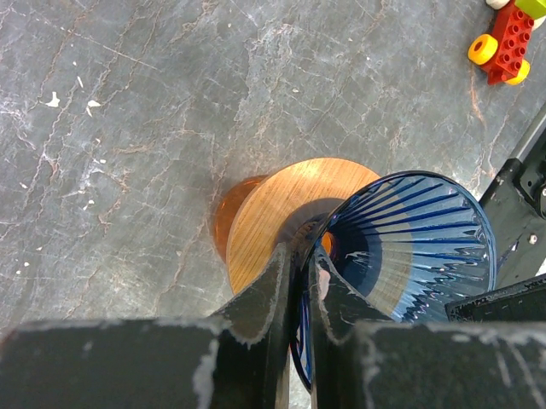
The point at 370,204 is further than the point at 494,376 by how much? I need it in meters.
0.148 metres
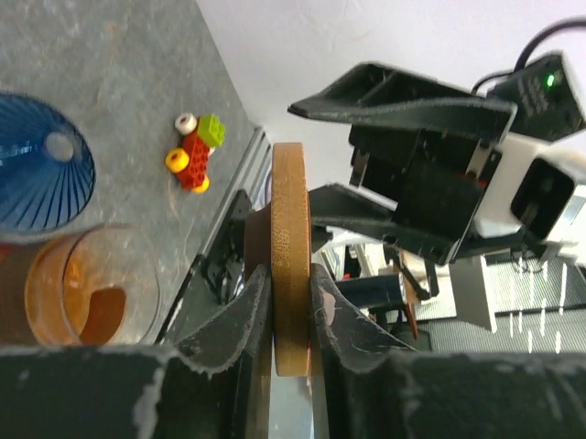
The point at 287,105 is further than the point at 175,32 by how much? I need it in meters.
0.220 metres
